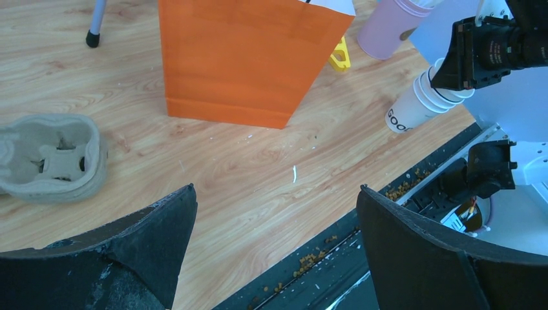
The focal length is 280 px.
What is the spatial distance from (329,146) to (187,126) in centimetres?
27.2

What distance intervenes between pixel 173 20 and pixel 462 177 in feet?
1.861

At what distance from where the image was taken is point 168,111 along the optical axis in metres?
0.468

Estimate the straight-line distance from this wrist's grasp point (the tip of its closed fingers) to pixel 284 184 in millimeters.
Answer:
349

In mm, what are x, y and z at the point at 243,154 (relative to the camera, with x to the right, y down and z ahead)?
(-63, -5, 496)

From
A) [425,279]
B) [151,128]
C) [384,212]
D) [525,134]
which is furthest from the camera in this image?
[525,134]

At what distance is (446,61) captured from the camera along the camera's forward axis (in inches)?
17.24

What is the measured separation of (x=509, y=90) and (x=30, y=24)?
3.429ft

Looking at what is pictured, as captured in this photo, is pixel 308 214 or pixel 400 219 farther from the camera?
pixel 308 214

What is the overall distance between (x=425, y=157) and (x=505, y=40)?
12.37 inches

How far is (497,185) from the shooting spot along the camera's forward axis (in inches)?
18.99

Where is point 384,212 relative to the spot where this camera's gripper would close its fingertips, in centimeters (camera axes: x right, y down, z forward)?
(4.3, 0.4, -4.0)

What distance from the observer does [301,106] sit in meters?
0.578

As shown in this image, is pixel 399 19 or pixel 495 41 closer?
pixel 495 41

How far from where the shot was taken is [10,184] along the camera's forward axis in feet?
1.004

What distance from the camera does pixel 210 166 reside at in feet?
1.541

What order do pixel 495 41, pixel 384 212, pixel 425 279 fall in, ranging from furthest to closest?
pixel 495 41 → pixel 384 212 → pixel 425 279

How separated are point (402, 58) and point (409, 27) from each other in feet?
0.417

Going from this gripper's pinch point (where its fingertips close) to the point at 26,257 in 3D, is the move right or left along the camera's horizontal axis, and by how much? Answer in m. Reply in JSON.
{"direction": "left", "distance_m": 0.043}

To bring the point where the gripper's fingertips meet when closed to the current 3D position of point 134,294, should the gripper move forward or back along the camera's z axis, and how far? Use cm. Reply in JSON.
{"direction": "back", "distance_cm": 6.6}

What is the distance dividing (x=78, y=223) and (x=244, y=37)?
0.336 m

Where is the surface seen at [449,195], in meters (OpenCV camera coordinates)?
(0.356, 0.079, 0.580)

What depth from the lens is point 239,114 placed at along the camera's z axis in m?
0.488

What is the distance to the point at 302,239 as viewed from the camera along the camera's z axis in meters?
0.467

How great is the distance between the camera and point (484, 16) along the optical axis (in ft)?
1.278

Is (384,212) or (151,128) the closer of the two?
(384,212)

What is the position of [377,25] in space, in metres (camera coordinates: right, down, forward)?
(0.232, -0.312, 0.654)
